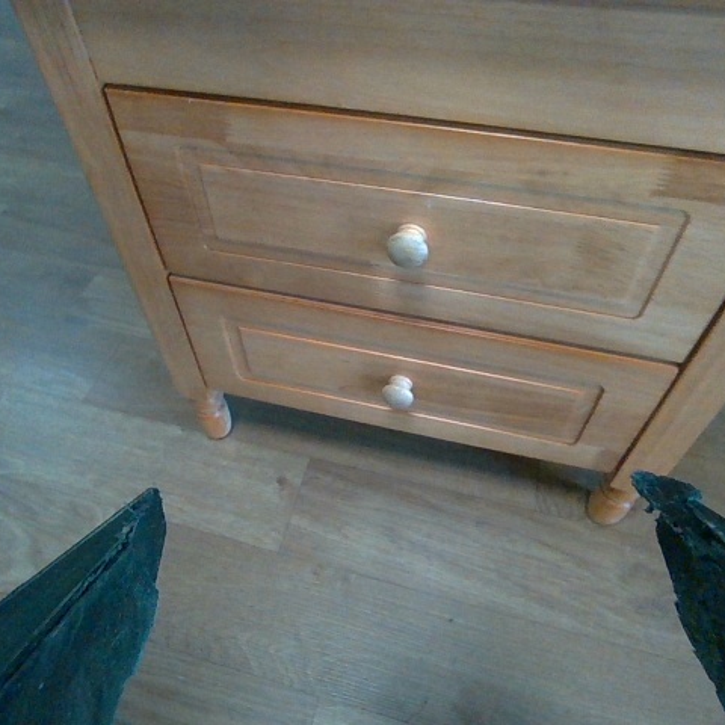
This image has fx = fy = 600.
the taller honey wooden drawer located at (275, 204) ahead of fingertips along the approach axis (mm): 303
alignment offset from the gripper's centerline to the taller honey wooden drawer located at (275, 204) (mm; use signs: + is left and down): 56, 29
